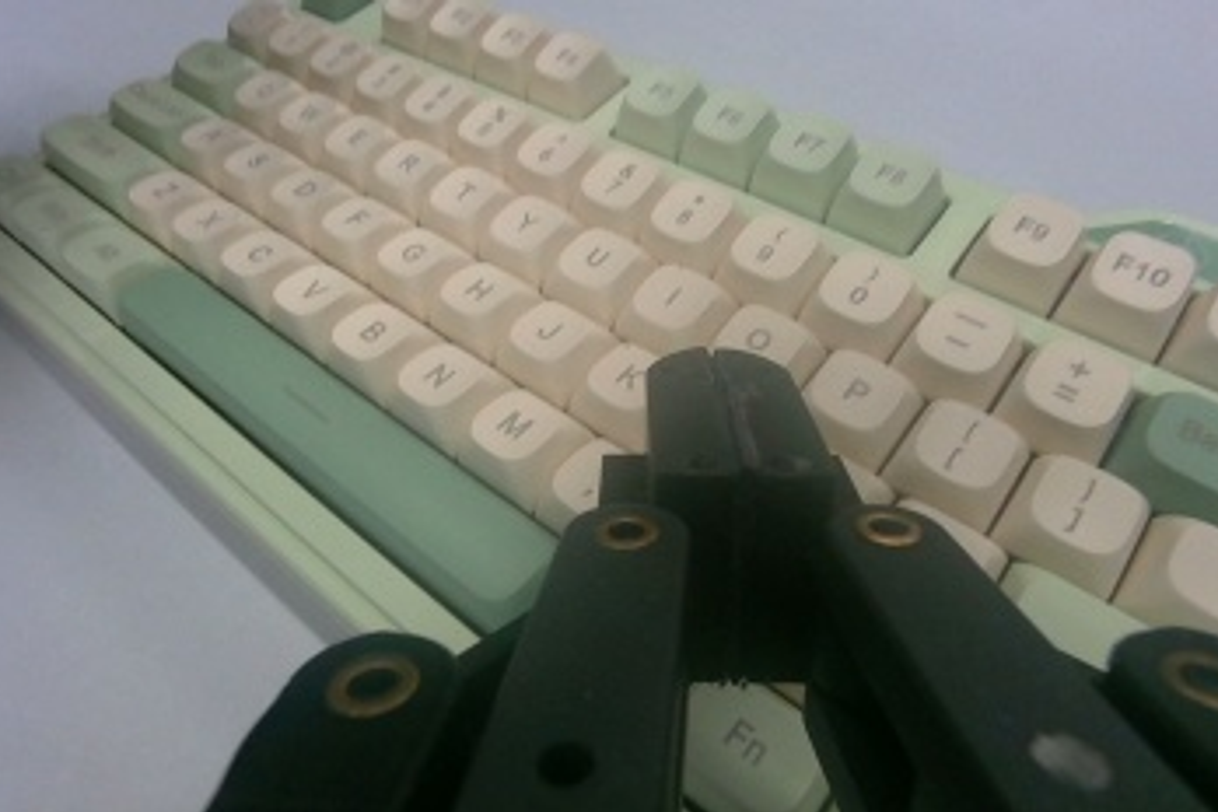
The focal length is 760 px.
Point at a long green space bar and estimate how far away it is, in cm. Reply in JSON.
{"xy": [460, 537], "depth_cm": 11.5}
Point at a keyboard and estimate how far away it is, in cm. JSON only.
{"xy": [362, 250], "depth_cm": 15.5}
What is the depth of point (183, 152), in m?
0.18
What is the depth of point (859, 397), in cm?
12.2
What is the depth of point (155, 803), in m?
0.12
